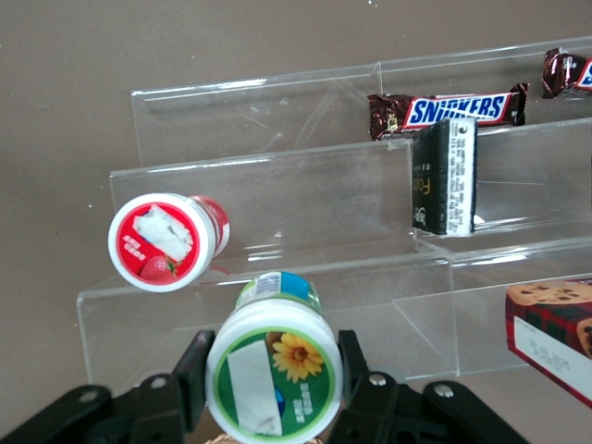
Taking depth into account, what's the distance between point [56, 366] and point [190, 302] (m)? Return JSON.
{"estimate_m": 0.24}
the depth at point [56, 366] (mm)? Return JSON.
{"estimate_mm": 368}
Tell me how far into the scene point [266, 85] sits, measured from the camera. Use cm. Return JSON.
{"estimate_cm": 36}
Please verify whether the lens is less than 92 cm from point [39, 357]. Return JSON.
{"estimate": true}
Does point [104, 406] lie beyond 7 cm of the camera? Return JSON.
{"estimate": true}
